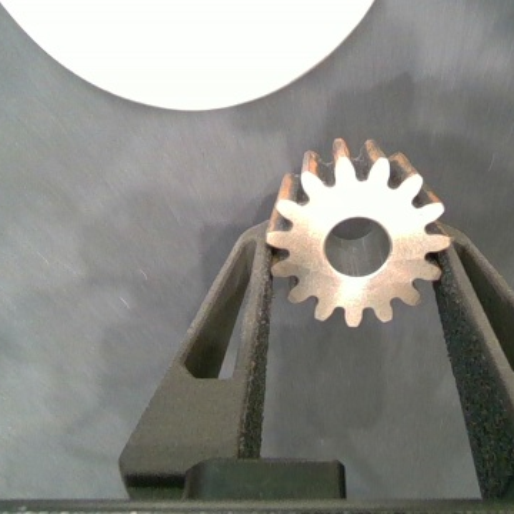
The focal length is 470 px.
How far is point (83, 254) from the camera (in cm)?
17.9
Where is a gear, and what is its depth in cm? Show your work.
Pixel: (376, 199)
Endpoints: (334, 310), (385, 157)
Span in pixels = √((385 - 334)² + (310 - 157)²) = 161 px
True span ≈ 3.7 cm
Depth = focal length · true span / span in pixels = 470 · 3.7 / 161 = 10.8 cm
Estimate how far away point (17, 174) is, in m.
0.170
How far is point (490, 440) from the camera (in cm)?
7.9
